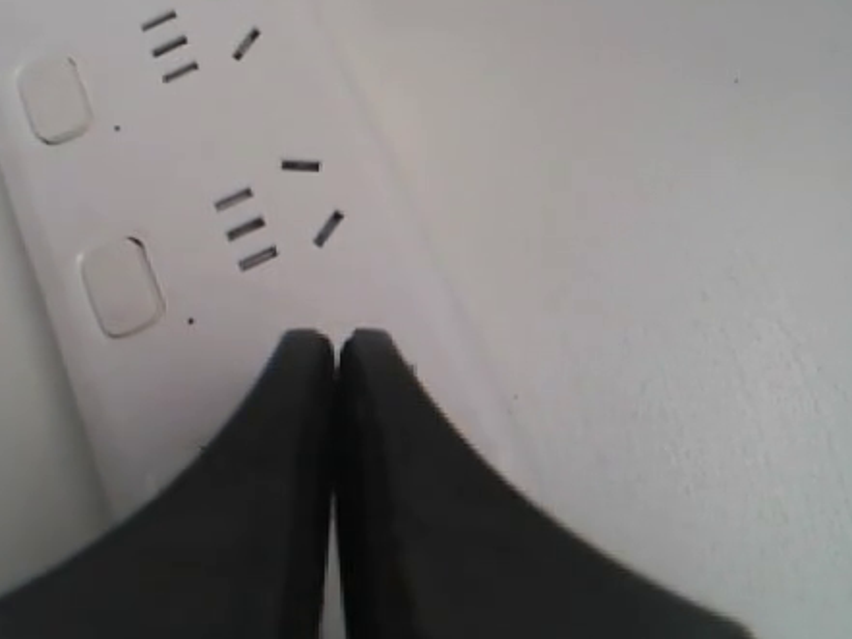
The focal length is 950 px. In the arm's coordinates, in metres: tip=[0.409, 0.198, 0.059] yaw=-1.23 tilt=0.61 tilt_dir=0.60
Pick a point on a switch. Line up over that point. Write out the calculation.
Switch: pixel (120, 284)
Going straight down, the gripper lands at: (388, 433)
Error right in the image ≈ -0.048 m
Error up in the image ≈ 0.028 m
Image right, in the arm's axes = (cos(yaw), sin(yaw)) = (cos(-1.23), sin(-1.23)) = (0.334, -0.942)
Image up, in the arm's axes = (-sin(yaw), cos(yaw)) = (0.942, 0.334)
Move = error right × image right + error up × image up = -0.048 × (0.334, -0.942) + 0.028 × (0.942, 0.334) = (0.010, 0.055) m
Target = tip + move = (0.409, 0.198) + (0.010, 0.055) = (0.419, 0.253) m
Distance to move = √(0.010² + 0.055²) = 0.056 m
Lined up already (within 0.02 m)? 0.056 ≥ 0.02, so no
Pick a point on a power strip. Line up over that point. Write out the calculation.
Power strip: pixel (205, 194)
Going straight down, the gripper lands at: (388, 433)
Error right in the image ≈ -0.033 m
Error up in the image ≈ 0.045 m
Image right, in the arm's axes = (cos(yaw), sin(yaw)) = (cos(-1.23), sin(-1.23)) = (0.334, -0.942)
Image up, in the arm's axes = (-sin(yaw), cos(yaw)) = (0.942, 0.334)
Move = error right × image right + error up × image up = -0.033 × (0.334, -0.942) + 0.045 × (0.942, 0.334) = (0.031, 0.046) m
Target = tip + move = (0.409, 0.198) + (0.031, 0.046) = (0.440, 0.244) m
Distance to move = √(0.031² + 0.046²) = 0.055 m
Lined up already (within 0.02 m)? 0.055 ≥ 0.02, so no
